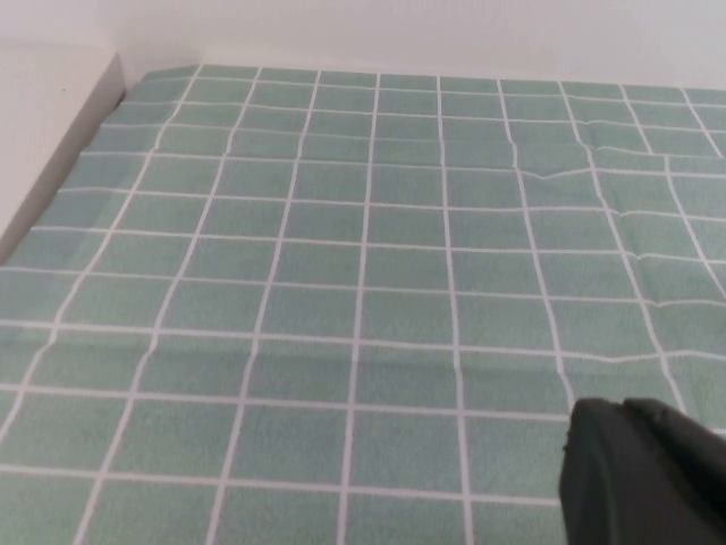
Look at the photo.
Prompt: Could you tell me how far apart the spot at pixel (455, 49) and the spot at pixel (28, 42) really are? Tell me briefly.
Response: Somewhere around 15.1 in.

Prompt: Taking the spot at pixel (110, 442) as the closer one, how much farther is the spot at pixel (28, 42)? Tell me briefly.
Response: Approximately 12.4 in.

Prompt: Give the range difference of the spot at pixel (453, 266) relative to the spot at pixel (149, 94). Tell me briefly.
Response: Approximately -6.7 in.

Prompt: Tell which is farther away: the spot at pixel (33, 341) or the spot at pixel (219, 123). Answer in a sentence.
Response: That's the spot at pixel (219, 123).

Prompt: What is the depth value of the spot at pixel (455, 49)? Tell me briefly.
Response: 23.6 in from the camera.

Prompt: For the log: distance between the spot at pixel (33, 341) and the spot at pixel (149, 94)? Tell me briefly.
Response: approx 11.3 in

